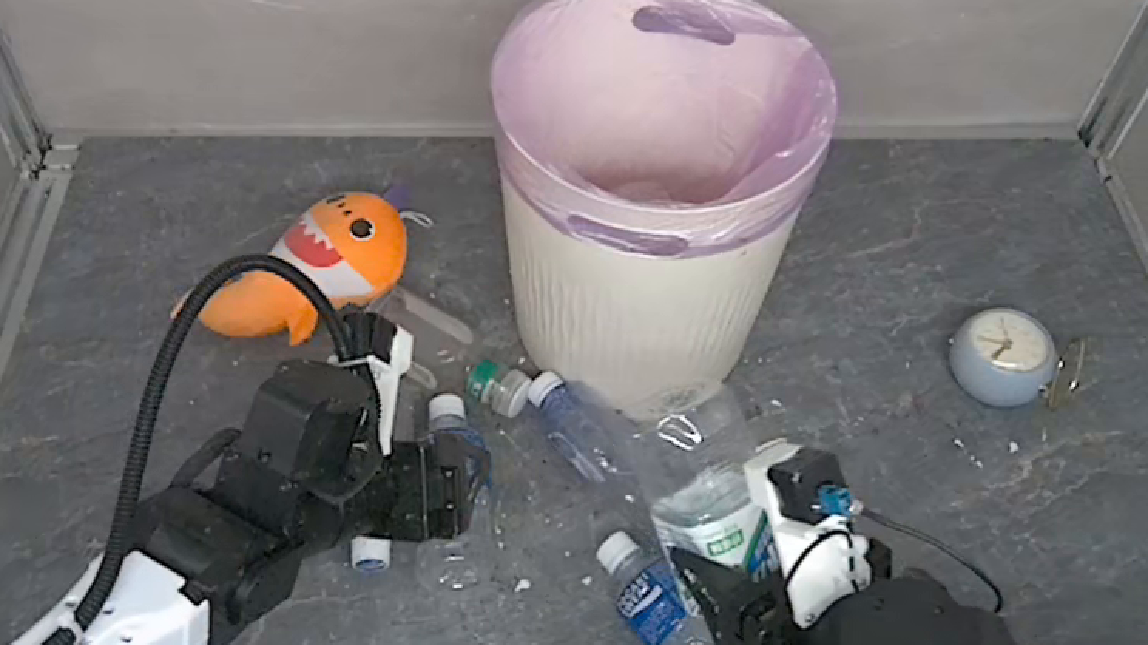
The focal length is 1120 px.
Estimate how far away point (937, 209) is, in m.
1.170
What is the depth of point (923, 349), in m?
1.061
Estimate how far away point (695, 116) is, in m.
1.013
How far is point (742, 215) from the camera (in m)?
0.786
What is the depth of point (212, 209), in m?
1.173
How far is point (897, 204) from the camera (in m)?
1.178
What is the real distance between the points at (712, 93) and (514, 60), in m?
0.203
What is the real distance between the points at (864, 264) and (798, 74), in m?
0.300
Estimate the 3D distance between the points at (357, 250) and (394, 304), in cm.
6.3
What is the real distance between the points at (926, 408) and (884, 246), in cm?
18.6
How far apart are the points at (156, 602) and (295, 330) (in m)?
0.483
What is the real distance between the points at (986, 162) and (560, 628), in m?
0.695
